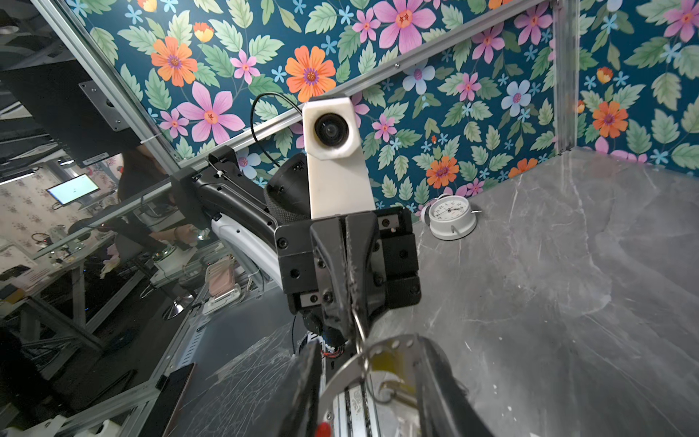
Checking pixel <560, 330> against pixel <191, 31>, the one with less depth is pixel <560, 330>.
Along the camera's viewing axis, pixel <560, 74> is 67.2 centimetres out.
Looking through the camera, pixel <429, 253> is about 60.2 centimetres away.
